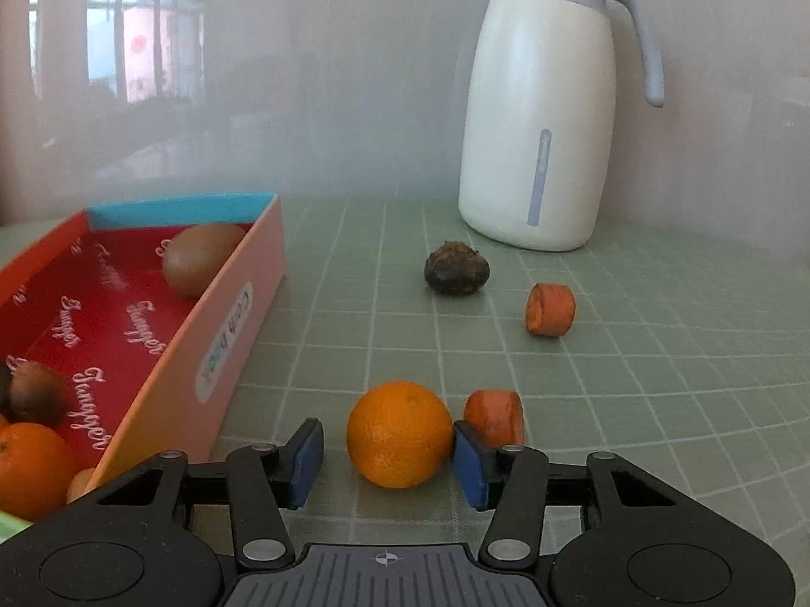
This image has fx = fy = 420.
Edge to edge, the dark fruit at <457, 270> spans 3.8 cm.
